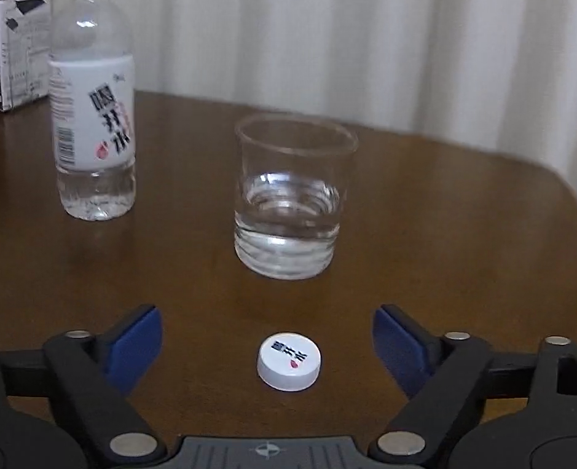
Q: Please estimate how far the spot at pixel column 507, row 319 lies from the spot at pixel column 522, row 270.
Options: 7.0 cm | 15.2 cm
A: 7.0 cm
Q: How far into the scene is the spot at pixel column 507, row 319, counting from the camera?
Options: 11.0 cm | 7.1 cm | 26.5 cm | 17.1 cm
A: 26.5 cm
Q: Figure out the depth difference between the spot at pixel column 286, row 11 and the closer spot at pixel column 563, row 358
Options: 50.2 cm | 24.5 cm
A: 50.2 cm
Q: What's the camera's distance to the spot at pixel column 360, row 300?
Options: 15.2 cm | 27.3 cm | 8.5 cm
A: 27.3 cm
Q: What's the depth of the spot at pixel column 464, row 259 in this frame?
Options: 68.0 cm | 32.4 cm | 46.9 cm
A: 32.4 cm
